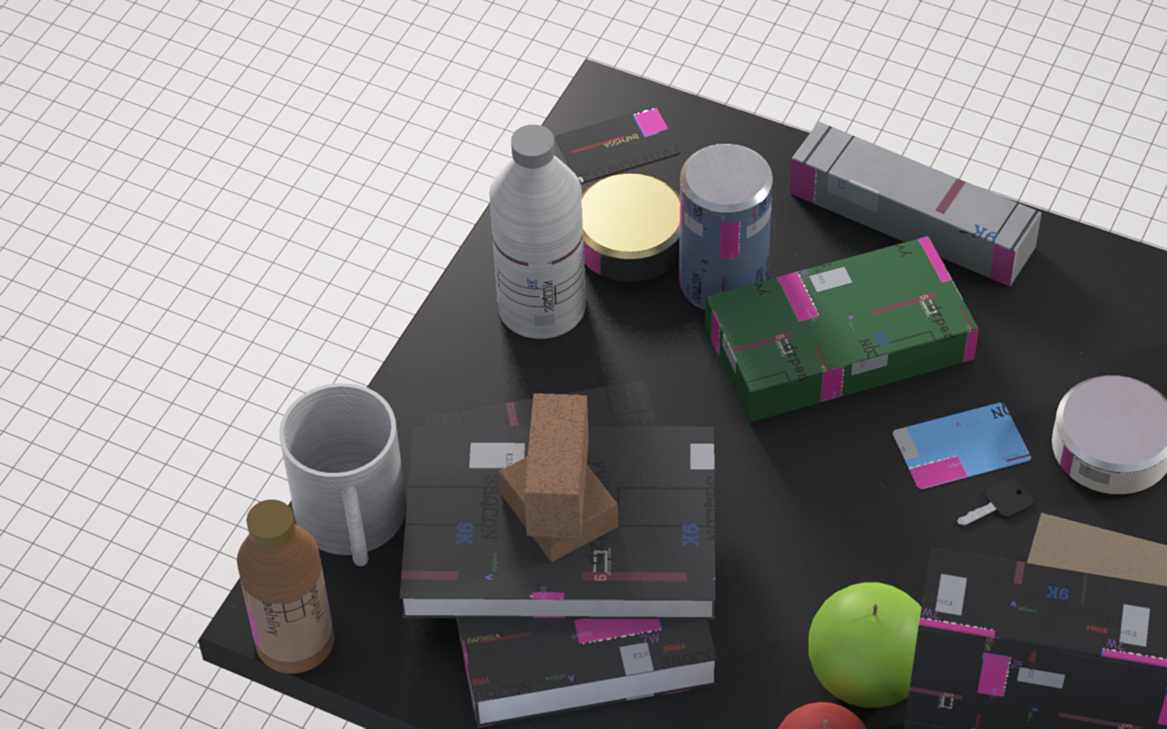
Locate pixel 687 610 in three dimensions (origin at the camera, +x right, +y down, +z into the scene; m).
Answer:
(0.069, 0.164, 1.748)

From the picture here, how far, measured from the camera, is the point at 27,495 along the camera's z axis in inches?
109.47

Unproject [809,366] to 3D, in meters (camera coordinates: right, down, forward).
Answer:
(0.161, 0.002, 1.876)

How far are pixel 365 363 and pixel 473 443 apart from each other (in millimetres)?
1075

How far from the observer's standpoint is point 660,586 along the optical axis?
174.1 centimetres

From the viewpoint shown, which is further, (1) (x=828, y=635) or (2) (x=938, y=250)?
(2) (x=938, y=250)

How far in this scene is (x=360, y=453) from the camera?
1865 mm

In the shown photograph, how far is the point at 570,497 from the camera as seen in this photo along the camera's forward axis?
1.696m

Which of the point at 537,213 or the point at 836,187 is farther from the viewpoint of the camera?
the point at 836,187

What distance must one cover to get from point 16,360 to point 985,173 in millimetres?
1116

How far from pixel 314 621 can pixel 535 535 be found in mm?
158

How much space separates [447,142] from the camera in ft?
10.098

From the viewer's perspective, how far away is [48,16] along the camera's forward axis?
3.223 metres

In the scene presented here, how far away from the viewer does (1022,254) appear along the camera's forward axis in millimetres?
1958

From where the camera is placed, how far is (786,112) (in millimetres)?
3094

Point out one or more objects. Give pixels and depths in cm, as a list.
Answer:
- box (840,328): 189.7 cm

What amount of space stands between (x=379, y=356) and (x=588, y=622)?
45.93 inches

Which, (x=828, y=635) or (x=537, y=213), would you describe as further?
(x=537, y=213)
